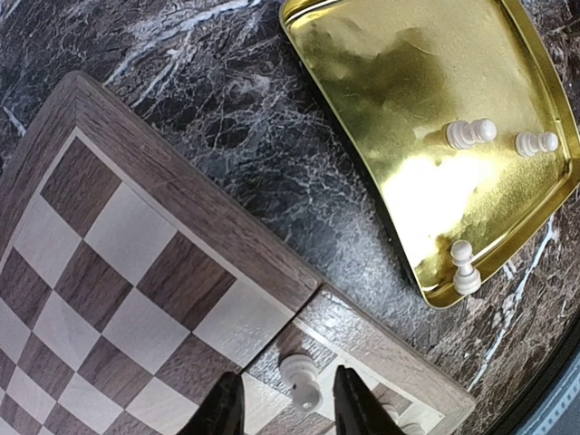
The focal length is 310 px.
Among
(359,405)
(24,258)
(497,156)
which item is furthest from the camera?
(497,156)

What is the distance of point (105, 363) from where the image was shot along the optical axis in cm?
11.6

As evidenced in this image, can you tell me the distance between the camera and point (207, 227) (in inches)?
4.54

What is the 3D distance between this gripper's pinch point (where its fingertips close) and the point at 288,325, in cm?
3.2

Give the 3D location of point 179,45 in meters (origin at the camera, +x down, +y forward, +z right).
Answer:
(-0.084, 0.130, -0.050)

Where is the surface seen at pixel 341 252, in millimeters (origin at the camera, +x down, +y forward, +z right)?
(16, 149, 29)

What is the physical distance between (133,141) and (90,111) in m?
0.03

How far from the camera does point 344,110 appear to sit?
0.14 meters

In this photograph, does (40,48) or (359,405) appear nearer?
(359,405)

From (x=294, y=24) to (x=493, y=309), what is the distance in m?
0.20

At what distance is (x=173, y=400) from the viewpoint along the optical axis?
121 mm

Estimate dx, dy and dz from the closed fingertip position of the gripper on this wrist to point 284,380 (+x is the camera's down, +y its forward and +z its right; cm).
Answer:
(1.4, 2.6, -0.2)

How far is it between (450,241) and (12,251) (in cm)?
22.3

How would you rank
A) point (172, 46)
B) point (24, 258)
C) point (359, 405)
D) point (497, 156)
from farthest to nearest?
1. point (497, 156)
2. point (172, 46)
3. point (24, 258)
4. point (359, 405)

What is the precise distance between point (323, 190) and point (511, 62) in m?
0.16

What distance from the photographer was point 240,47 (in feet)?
0.44

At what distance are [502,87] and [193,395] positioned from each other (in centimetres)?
24.2

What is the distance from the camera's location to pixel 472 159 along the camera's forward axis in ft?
0.49

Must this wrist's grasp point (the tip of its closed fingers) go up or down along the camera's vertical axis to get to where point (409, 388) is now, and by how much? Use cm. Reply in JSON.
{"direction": "down", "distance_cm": 3.3}

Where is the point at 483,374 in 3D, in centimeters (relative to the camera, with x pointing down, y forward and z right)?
(11.2, 17.1, 14.4)

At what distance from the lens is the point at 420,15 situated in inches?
5.46

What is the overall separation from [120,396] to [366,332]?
0.393ft

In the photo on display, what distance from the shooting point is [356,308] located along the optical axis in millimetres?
127

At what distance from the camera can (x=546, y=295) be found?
172 millimetres

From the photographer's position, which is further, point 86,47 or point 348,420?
point 86,47

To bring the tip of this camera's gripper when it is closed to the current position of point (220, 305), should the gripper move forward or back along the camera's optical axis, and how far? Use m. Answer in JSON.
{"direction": "forward", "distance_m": 0.026}

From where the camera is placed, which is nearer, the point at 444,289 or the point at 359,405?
the point at 359,405
